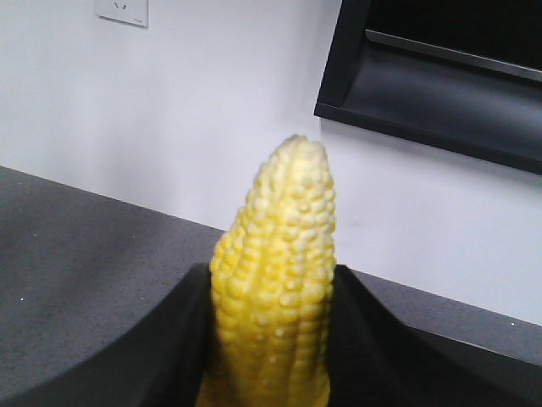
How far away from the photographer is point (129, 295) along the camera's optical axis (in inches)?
26.36

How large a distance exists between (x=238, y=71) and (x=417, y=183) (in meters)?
0.348

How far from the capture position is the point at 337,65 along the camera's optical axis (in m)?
0.575

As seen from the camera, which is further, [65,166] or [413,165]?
[65,166]

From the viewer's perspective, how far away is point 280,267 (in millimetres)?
104

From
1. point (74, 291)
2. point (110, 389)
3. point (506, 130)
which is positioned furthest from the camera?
point (74, 291)

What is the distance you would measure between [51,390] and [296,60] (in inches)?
24.87

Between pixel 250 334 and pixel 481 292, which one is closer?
pixel 250 334

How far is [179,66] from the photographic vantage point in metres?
0.693

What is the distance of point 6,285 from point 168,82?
15.99 inches

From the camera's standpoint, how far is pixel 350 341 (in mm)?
91

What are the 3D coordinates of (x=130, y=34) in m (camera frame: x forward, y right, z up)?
(0.685, -0.228, 0.253)

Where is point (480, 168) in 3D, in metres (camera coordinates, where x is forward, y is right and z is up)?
(0.663, 0.328, 0.034)

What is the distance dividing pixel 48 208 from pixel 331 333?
828mm

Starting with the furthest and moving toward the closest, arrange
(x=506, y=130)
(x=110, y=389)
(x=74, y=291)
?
(x=74, y=291), (x=506, y=130), (x=110, y=389)

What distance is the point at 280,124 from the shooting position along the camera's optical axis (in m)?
0.702

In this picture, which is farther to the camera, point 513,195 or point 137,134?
point 137,134

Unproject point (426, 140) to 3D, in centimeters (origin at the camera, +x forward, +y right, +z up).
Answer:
(60.4, 22.2, 7.1)

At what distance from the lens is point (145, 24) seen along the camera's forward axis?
670mm

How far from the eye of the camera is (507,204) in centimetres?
68.2

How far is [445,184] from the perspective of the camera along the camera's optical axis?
689 mm

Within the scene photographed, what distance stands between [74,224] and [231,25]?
0.460 metres

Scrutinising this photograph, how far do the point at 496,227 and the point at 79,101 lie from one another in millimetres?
764
